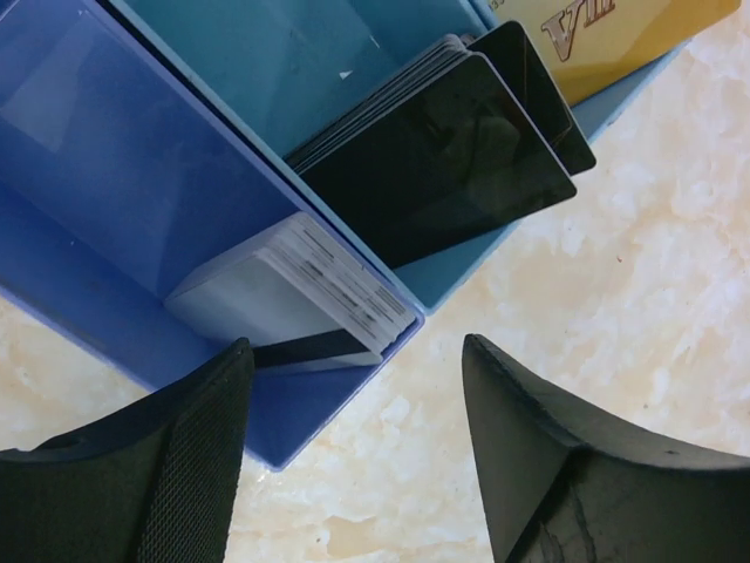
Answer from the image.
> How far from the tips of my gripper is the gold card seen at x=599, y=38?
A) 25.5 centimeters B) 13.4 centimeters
B
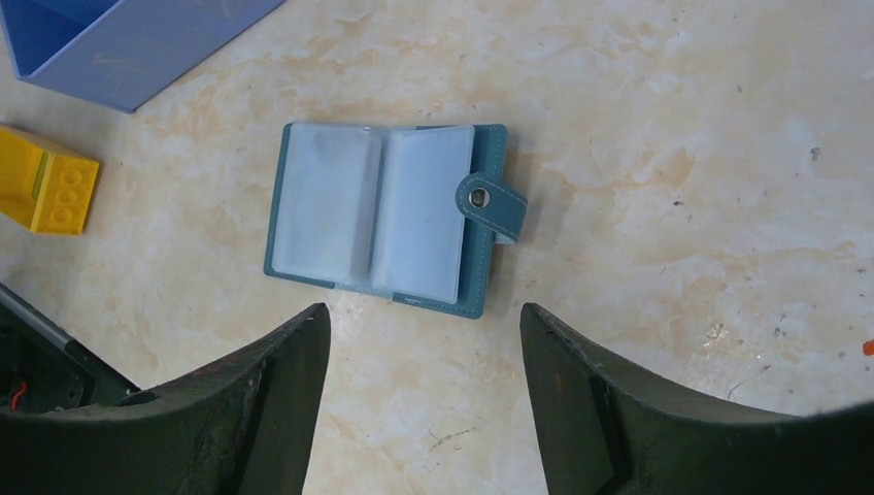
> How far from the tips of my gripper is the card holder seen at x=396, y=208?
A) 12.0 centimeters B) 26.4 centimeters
A
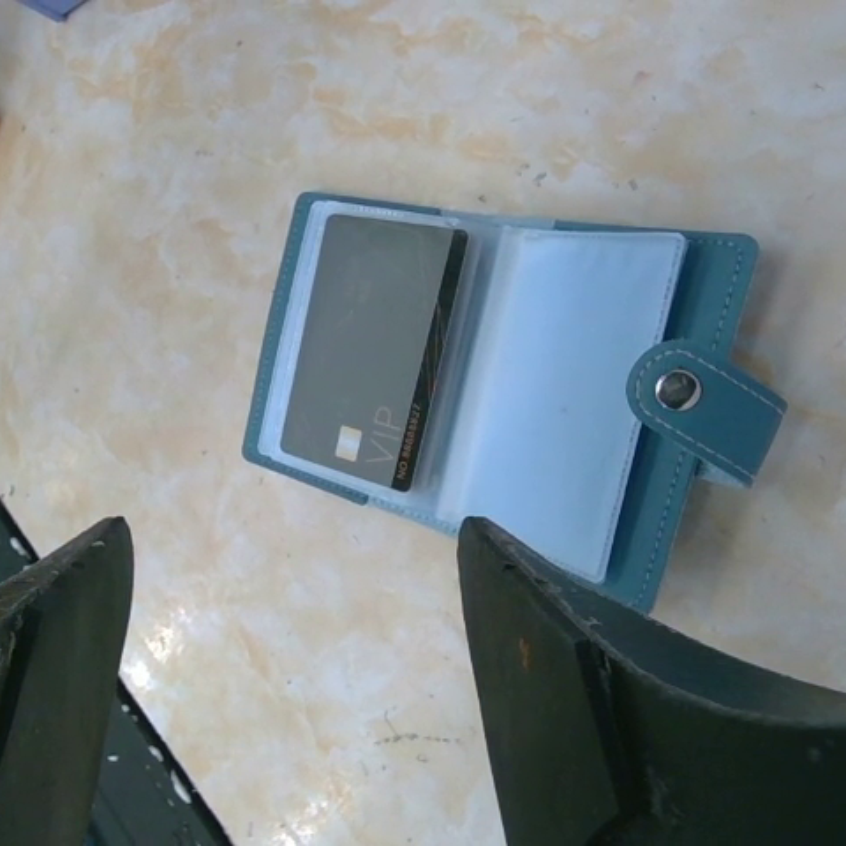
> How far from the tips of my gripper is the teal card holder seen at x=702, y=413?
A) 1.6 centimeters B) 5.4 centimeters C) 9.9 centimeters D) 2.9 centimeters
C
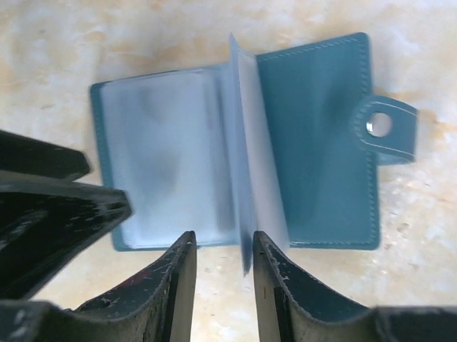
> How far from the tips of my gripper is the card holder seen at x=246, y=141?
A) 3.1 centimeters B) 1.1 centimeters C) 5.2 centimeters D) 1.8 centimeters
C
